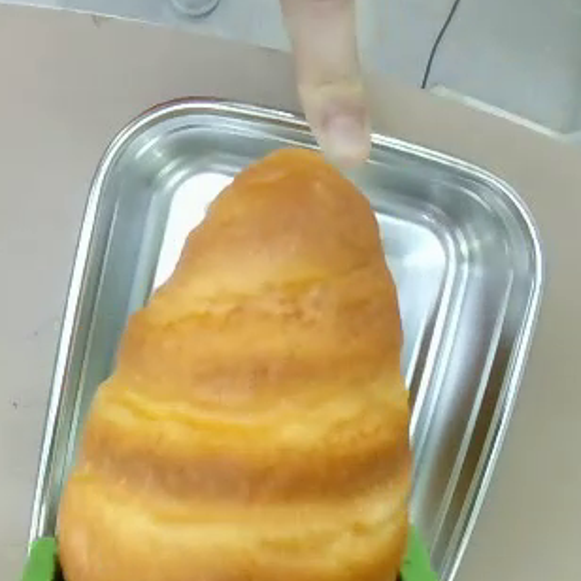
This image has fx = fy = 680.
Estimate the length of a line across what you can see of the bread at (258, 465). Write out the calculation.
Physical size ≈ 5.3 cm
Edges: (89, 414), (406, 511)
Size in pixels = sqrt((406 - 89)^2 + (511 - 414)^2) = 332 px
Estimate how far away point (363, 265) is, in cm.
9.7
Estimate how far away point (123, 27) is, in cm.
21.4
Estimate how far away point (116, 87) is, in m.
0.22
